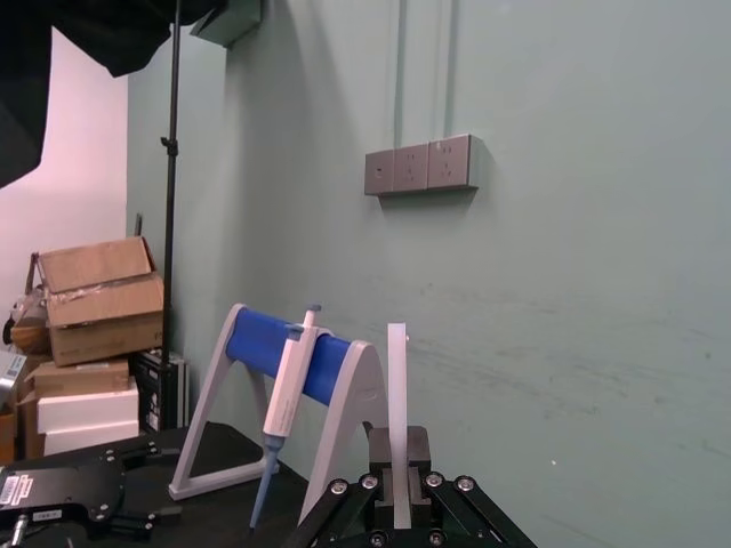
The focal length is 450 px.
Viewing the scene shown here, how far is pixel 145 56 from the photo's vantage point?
1126mm

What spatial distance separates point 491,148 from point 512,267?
8.13 inches

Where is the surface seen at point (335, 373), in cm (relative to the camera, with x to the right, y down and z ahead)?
(-3.6, 9.7, 47.2)

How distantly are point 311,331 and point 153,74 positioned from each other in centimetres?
209.4

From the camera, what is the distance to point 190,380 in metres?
1.728

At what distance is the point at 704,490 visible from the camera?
54.7 cm

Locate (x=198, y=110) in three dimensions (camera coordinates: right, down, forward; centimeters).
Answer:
(-63.6, -63.4, 165.5)

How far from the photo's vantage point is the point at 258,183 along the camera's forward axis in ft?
4.370

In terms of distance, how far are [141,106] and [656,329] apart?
7.874 ft

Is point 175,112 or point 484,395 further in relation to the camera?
point 175,112

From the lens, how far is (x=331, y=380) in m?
0.472

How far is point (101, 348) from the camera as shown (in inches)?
66.29

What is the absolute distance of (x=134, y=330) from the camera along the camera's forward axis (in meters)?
1.732

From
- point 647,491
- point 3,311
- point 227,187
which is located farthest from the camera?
point 3,311

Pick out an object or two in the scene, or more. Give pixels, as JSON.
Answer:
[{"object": "rod", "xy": [399, 389]}]

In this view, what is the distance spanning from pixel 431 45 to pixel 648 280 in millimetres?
580

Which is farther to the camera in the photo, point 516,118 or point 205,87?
point 205,87

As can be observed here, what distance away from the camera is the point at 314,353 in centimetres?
50.0
